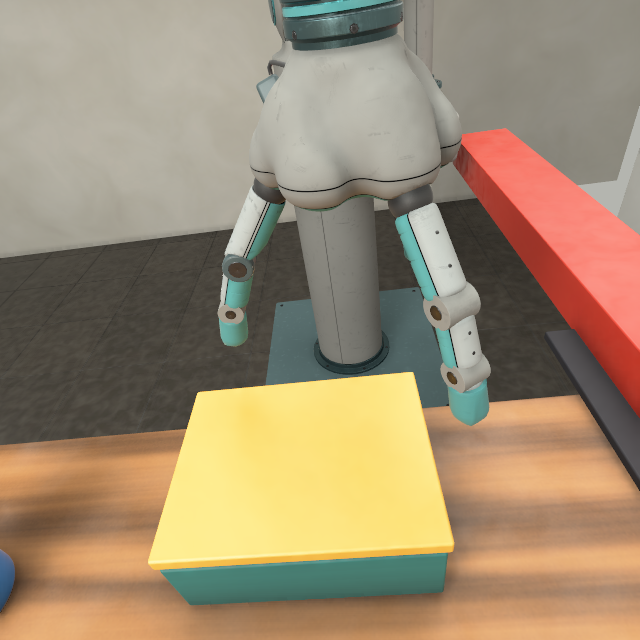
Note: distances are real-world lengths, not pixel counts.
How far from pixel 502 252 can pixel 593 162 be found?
2.990ft

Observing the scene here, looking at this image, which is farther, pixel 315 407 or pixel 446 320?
pixel 315 407

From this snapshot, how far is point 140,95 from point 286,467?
2.353m

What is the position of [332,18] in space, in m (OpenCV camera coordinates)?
(0.006, -0.134, 0.189)

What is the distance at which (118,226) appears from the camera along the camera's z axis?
256.0 centimetres

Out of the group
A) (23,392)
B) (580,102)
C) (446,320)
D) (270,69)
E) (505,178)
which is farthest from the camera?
(580,102)

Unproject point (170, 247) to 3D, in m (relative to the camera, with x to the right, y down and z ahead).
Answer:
(-0.871, -0.422, 2.490)

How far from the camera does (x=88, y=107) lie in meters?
2.153

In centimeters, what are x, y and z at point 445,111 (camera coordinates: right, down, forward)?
(6.8, -11.2, 23.0)

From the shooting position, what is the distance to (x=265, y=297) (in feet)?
6.414

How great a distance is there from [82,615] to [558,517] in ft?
1.173

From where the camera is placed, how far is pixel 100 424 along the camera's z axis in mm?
1483

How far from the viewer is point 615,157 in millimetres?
2310

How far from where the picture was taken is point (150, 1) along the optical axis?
1.886 metres

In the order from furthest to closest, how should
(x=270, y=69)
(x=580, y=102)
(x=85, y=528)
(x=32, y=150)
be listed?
(x=32, y=150)
(x=580, y=102)
(x=85, y=528)
(x=270, y=69)

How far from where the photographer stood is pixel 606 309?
397mm

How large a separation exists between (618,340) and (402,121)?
1.023ft

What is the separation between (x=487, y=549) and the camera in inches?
12.16

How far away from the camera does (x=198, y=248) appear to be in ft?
7.976

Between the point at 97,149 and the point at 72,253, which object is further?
the point at 72,253

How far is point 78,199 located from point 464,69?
2.179 meters

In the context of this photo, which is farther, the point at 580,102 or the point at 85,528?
the point at 580,102

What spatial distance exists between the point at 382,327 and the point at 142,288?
144.6cm
